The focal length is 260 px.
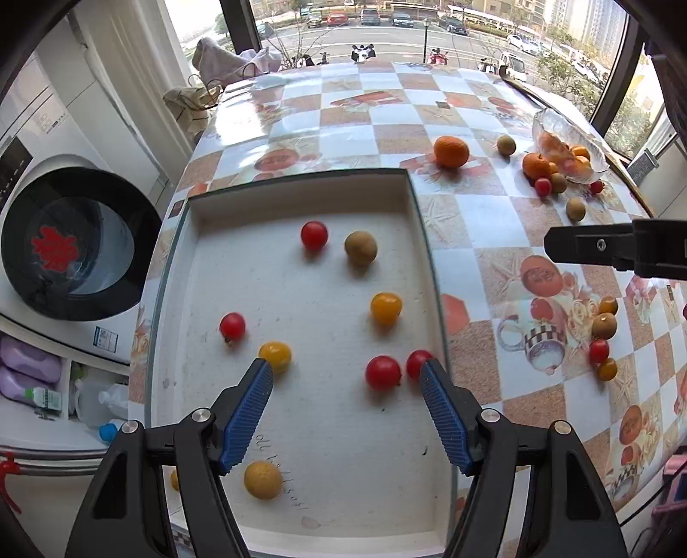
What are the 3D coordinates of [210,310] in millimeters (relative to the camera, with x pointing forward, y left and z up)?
(200, 113, -14)

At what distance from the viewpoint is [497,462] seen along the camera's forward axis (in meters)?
0.05

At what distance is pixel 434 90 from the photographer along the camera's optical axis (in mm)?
322

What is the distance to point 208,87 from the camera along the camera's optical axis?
19.45 inches

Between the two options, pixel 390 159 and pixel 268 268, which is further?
pixel 390 159

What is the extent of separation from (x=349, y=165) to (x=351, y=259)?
11.9 cm

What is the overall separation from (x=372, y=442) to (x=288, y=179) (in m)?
0.22

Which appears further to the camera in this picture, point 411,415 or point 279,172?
point 279,172

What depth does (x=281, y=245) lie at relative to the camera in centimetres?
21.8

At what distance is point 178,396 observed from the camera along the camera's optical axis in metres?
0.17

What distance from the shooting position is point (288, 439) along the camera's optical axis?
15.7 cm

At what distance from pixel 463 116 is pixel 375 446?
1.322ft

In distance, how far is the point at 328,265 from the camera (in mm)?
207

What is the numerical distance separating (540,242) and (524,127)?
0.781 ft

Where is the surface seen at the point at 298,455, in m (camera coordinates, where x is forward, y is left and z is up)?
(0.153, 0.032, -0.109)

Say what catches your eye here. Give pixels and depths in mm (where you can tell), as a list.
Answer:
- yellowish round fruit (262, 480): 128 mm
- washing machine (73, 244)
- red tomato (232, 326): 176 mm
- yellow tomato (275, 356): 163 mm
- brown round fruit (360, 248): 188 mm
- white tray (296, 193): 223 mm

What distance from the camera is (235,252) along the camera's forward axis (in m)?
0.22

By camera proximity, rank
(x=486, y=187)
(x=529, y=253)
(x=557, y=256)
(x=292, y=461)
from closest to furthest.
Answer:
(x=557, y=256) < (x=292, y=461) < (x=529, y=253) < (x=486, y=187)
